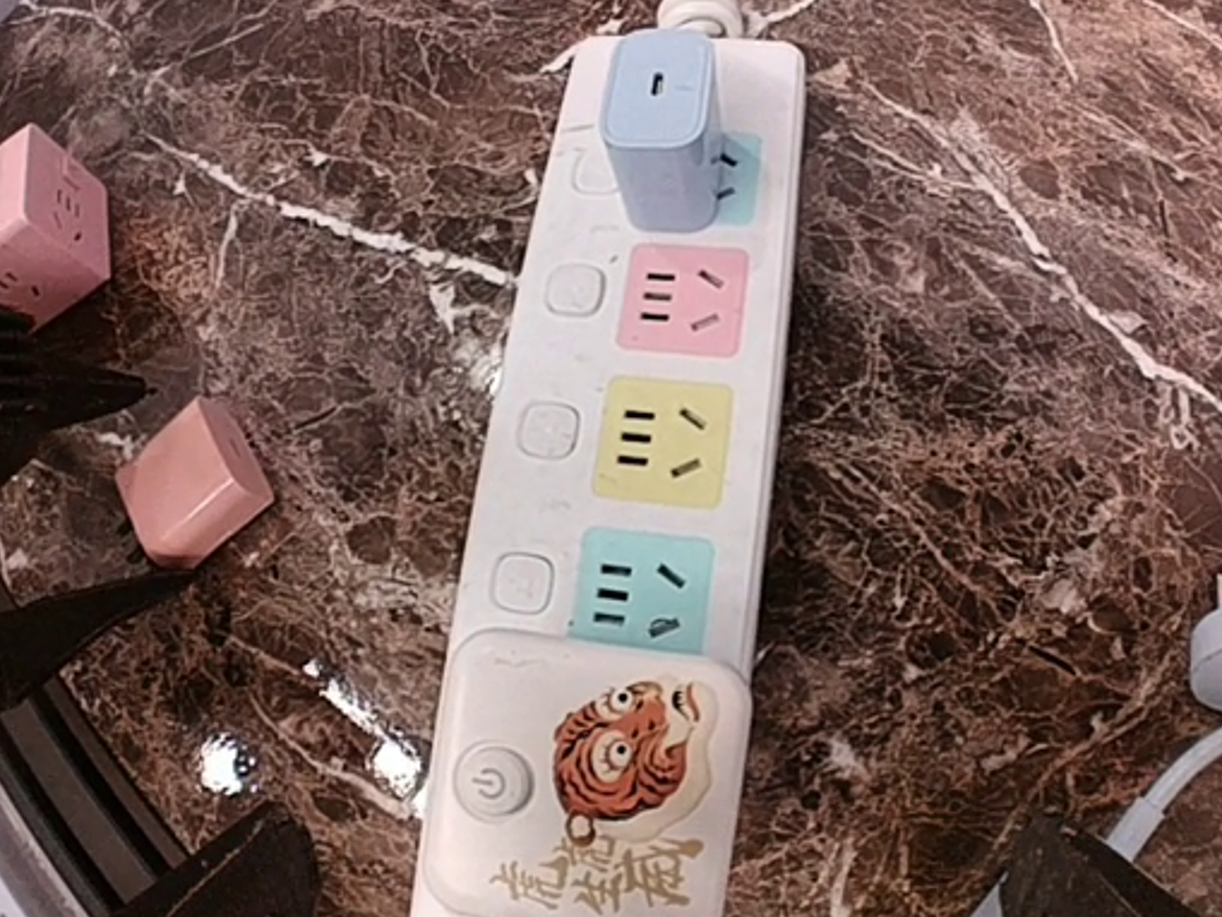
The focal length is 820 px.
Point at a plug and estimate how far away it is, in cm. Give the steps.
Position in the image: (663, 140)
Endpoints: (601, 130), (719, 130)
Size in pixels = 719 - 601 = 118 px
True size: about 3.0 cm
Depth = focal length * true size / size in pixels = 820 * 3.0 / 118 = 20.8 cm
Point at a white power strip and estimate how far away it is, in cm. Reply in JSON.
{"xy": [598, 543], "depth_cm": 21.0}
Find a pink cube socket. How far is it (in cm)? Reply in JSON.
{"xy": [193, 488], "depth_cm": 23.5}
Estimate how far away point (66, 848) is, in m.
0.23
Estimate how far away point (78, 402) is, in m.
0.23
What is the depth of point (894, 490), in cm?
23.7
